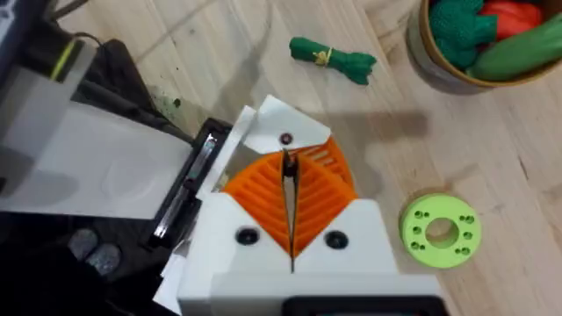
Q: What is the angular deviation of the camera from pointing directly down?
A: 10 degrees
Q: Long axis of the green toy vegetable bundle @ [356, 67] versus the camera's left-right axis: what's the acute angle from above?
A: 19 degrees
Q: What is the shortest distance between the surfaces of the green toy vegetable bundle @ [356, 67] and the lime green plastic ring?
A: 5.8 inches
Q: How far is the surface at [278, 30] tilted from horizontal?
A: 0 degrees
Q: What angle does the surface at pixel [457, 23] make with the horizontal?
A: 7 degrees
